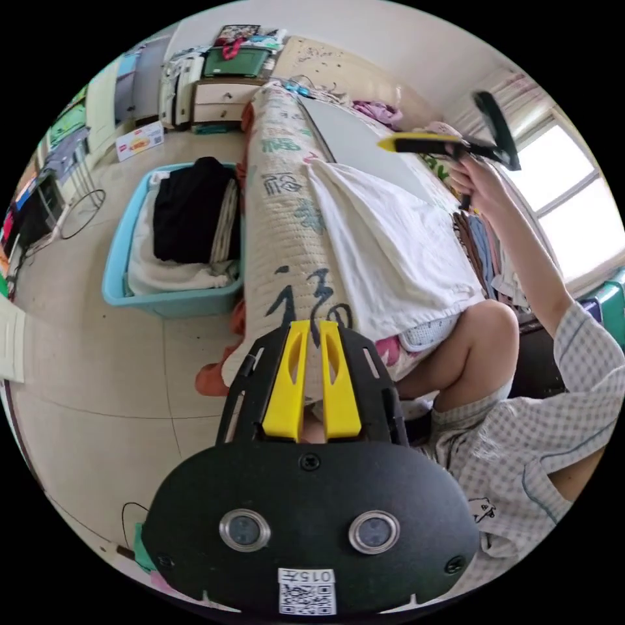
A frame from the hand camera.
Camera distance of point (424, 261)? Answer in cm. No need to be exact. approximately 35 cm
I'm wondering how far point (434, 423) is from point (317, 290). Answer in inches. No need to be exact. approximately 24 in
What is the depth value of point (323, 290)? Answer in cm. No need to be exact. approximately 24 cm
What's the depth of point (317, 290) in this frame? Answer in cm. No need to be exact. approximately 24 cm
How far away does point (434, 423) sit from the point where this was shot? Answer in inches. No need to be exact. approximately 19 in
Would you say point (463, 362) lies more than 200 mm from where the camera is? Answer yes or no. yes
